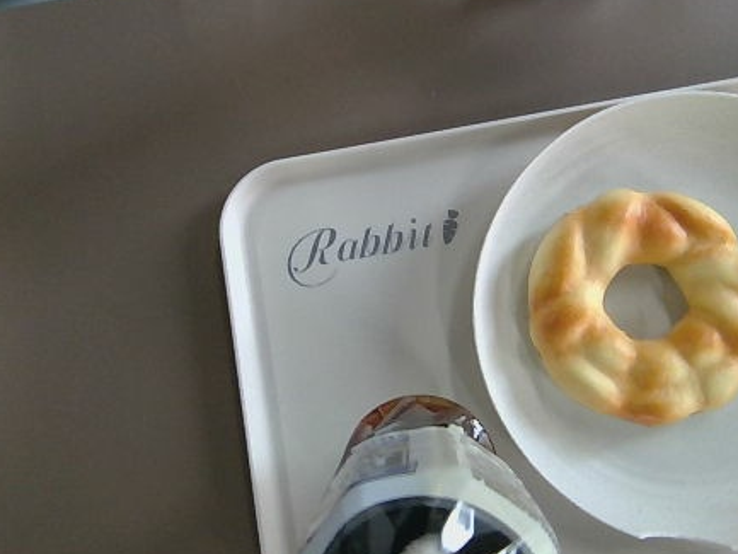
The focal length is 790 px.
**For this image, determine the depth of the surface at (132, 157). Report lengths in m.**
0.399 m

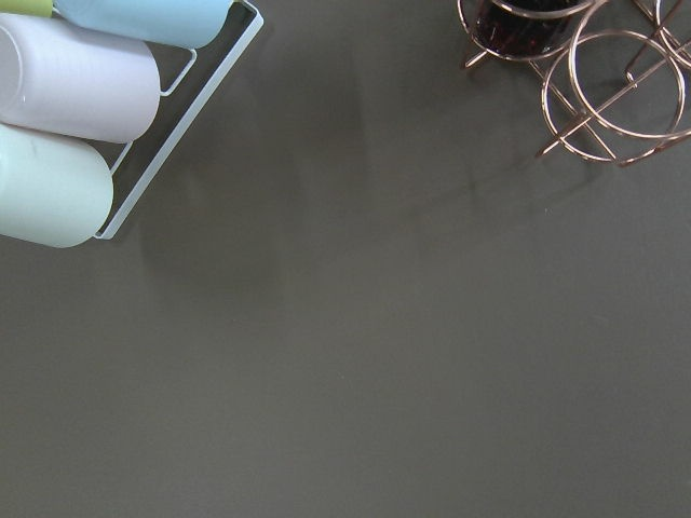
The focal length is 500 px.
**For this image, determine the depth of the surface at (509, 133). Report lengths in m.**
0.375 m

